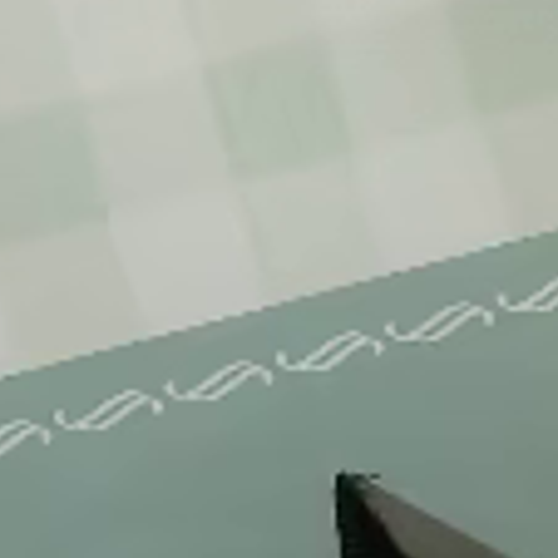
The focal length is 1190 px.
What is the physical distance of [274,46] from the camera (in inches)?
14.86

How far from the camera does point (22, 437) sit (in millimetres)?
355

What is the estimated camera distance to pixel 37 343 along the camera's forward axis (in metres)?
0.36

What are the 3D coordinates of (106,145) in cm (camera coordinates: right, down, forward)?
(-5.4, -4.2, 36.9)

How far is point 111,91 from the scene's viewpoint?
371 millimetres

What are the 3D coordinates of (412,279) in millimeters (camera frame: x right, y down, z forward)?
(41, 0, 373)

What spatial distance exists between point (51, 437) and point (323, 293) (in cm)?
9.4

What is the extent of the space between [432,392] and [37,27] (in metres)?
0.17

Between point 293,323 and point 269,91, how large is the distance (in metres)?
0.07

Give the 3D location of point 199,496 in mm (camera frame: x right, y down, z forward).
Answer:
(-24, 66, 358)

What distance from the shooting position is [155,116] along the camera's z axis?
37.1 cm

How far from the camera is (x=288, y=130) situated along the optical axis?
0.38 meters

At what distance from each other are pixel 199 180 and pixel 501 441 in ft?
0.40

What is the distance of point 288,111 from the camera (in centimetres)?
37.6

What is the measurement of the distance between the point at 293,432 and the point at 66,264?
0.09 m

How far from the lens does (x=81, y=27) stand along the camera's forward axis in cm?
37.2

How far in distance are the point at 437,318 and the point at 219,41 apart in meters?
0.11

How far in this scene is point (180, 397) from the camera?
0.36 metres
